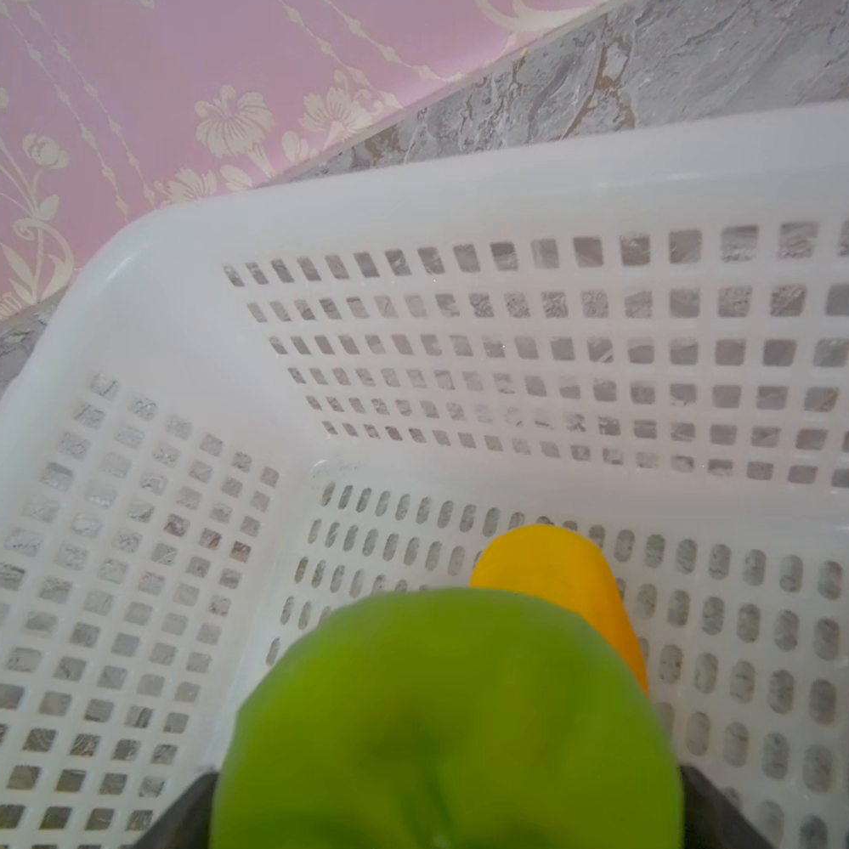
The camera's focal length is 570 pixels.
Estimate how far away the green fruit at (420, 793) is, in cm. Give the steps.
True size: about 6.1 cm
Edge pixels: (216, 793), (681, 793)
Size in the image = 681 - 216 = 465 px
Distance from the camera = focal length * true size / size in the image = 570 * 6.1 / 465 = 7.5 cm
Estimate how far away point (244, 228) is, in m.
0.170
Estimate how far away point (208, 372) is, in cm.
21.1
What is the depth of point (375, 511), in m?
0.234
